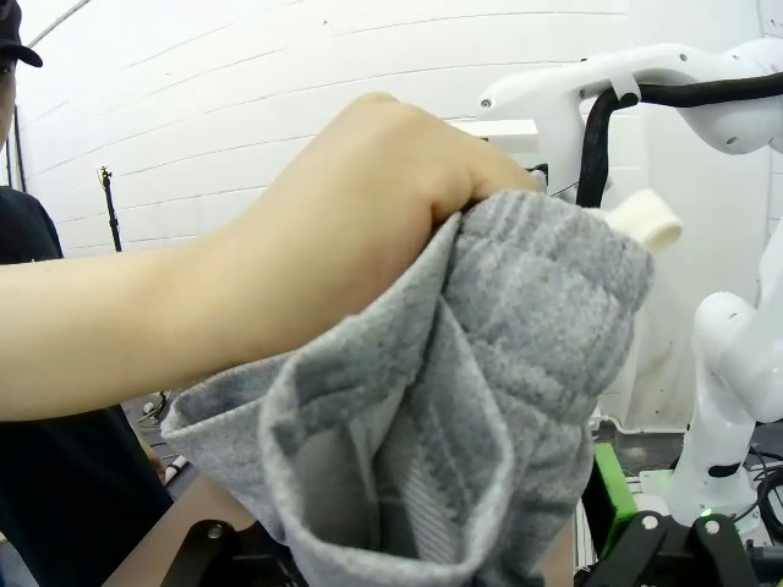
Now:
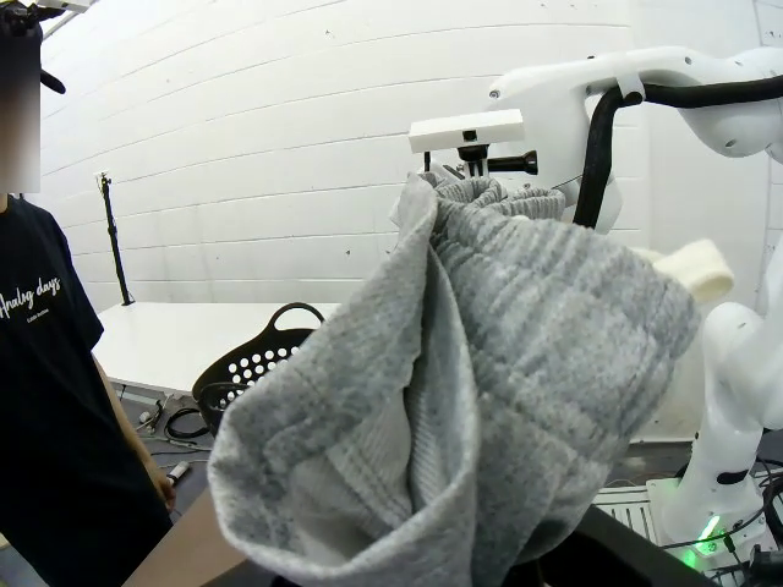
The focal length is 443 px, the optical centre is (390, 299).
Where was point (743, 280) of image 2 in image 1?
[744, 273]
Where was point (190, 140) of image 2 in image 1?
[189, 132]
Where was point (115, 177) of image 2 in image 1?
[116, 171]
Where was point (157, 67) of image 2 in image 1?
[156, 61]
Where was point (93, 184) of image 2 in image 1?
[94, 177]
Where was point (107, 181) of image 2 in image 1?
[107, 174]
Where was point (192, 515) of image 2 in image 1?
[187, 497]
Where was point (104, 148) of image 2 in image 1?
[105, 141]
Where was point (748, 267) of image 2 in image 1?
[748, 258]
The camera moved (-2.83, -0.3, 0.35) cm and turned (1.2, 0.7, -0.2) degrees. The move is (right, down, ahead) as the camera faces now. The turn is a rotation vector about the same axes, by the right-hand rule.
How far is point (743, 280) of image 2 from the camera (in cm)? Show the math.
Match in image 1: (744, 273)
Lens distortion: too large to triangulate
Depth ≈ 137.8 cm
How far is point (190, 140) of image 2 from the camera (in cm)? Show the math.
Match in image 1: (189, 132)
Lens distortion: too large to triangulate
Depth ≈ 182.6 cm
